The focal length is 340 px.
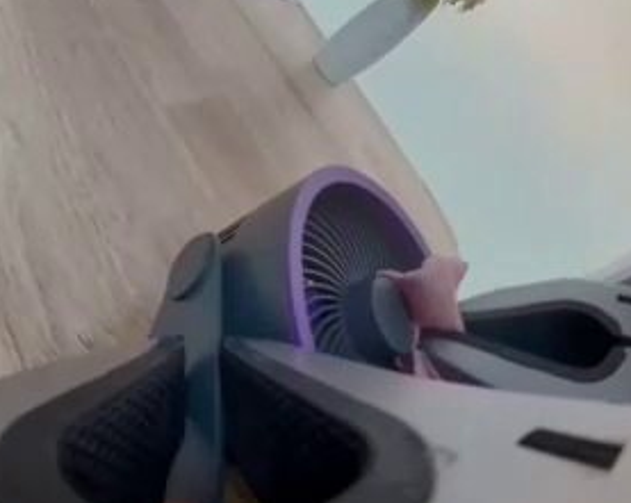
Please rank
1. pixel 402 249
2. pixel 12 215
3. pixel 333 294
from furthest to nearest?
pixel 402 249
pixel 333 294
pixel 12 215

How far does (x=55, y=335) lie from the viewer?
0.120m

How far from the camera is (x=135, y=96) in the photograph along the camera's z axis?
0.628ft

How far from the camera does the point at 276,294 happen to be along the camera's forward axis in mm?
130

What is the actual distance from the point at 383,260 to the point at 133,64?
21.8 centimetres

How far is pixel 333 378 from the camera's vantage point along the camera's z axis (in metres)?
0.090

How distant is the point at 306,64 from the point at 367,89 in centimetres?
59.9

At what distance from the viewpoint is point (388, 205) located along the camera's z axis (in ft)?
0.671

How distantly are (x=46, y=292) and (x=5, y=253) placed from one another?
2.5 centimetres

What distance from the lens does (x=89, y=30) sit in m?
0.172

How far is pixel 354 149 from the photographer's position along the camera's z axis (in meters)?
0.466

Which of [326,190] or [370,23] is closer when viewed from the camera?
[326,190]

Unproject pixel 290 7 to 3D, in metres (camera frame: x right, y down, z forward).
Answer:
(-0.022, -0.447, 0.546)

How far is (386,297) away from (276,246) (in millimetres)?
62

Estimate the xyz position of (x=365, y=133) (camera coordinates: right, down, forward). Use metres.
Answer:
(0.085, -0.182, 0.538)

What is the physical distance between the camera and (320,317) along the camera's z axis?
165 millimetres

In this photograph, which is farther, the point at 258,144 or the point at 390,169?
the point at 390,169

